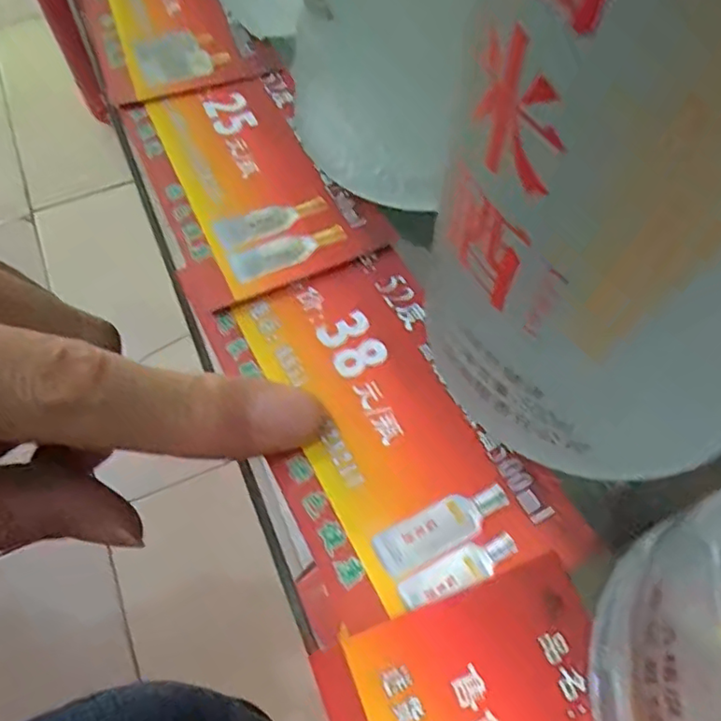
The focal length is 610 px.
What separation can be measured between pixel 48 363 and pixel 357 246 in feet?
0.244

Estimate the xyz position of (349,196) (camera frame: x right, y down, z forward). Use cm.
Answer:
(-0.3, -4.2, 15.8)

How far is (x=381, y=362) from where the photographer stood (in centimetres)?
13.7

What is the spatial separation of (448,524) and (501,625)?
2.0 centimetres

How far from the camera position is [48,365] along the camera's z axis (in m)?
0.111

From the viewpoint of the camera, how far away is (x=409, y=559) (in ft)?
0.383

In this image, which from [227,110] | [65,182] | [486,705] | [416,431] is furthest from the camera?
[65,182]

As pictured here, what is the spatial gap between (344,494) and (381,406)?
2.1cm

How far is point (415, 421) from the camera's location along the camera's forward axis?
0.428 ft

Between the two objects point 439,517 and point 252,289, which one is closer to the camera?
point 439,517

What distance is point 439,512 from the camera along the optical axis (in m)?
0.121

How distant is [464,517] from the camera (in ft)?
0.395

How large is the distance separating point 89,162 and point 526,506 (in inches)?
6.31

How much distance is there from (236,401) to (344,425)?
0.92 inches

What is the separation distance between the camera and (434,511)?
0.396 feet

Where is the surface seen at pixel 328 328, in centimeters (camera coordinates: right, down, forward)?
(-0.7, -0.7, 14.1)

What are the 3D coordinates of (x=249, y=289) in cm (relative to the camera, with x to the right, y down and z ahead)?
(-2.6, -1.7, 14.5)

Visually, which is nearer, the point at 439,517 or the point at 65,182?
the point at 439,517

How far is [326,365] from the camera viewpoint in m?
0.136

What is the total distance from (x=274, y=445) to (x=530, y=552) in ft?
0.178

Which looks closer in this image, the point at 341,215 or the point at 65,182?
the point at 341,215

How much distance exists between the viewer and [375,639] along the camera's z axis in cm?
10.9

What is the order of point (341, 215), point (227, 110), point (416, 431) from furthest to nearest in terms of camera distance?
point (227, 110)
point (341, 215)
point (416, 431)
